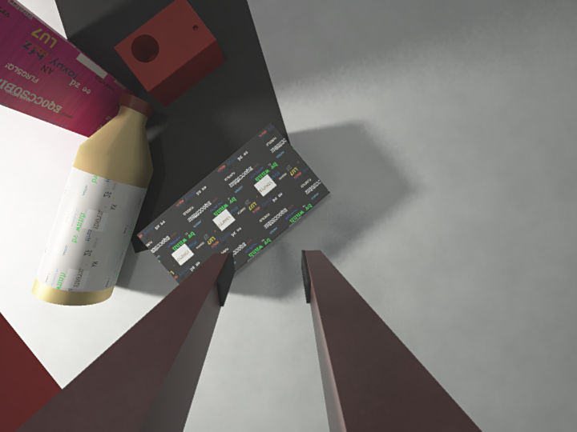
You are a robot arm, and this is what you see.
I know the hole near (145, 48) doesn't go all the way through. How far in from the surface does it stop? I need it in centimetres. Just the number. 3.2
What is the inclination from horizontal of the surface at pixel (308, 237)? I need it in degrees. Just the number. 0
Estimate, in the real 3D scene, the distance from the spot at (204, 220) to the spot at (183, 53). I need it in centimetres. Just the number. 17.8
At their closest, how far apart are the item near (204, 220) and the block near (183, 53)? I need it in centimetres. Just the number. 10.6
